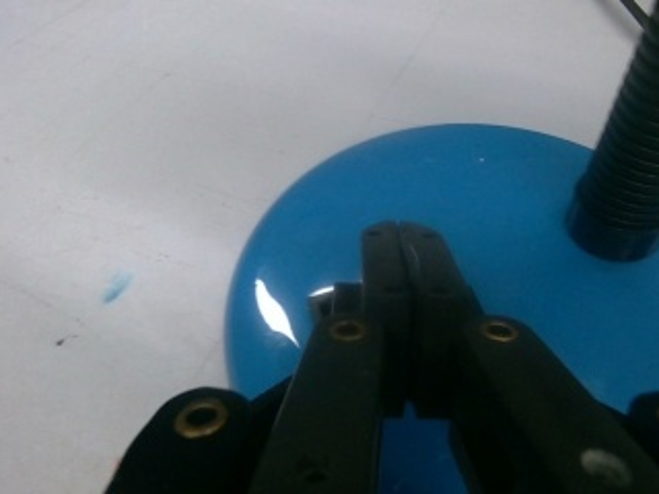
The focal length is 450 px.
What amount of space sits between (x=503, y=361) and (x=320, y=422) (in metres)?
0.03

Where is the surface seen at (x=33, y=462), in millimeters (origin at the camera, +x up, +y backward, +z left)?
(-59, -129, 81)

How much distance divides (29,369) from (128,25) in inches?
9.22

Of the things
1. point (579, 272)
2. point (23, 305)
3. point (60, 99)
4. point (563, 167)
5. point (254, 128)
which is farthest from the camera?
point (60, 99)

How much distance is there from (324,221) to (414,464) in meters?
0.07

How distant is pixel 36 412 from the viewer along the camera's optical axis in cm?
13.7

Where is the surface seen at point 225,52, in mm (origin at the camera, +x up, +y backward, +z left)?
(110, -257, 58)

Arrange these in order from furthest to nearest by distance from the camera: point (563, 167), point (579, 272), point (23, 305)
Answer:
1. point (23, 305)
2. point (563, 167)
3. point (579, 272)

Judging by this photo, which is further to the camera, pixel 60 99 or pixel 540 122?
pixel 60 99

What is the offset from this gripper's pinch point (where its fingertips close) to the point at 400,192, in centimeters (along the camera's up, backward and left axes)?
(2.3, -2.6, -0.5)

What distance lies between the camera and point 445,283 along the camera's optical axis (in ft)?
0.26

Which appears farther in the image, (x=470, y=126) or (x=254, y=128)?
(x=254, y=128)

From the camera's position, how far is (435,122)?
0.20 metres

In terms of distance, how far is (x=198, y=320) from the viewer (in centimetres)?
14.9

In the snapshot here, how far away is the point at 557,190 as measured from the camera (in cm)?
12.9

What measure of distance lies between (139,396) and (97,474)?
0.02m

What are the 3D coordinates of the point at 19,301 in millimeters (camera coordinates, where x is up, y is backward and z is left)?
(-19, -164, 108)

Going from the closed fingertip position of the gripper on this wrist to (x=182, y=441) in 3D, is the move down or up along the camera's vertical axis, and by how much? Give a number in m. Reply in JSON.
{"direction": "down", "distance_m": 0.017}

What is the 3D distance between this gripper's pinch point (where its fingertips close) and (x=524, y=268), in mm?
34

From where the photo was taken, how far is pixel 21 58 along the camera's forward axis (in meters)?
0.28

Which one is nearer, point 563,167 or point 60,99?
point 563,167

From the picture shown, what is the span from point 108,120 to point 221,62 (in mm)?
67

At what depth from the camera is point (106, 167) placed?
0.20 meters

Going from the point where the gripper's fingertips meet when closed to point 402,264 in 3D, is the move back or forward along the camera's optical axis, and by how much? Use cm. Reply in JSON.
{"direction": "back", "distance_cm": 2.3}

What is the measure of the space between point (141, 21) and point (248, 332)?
262 mm

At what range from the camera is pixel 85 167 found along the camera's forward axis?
0.679ft

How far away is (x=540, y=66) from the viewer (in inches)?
8.38
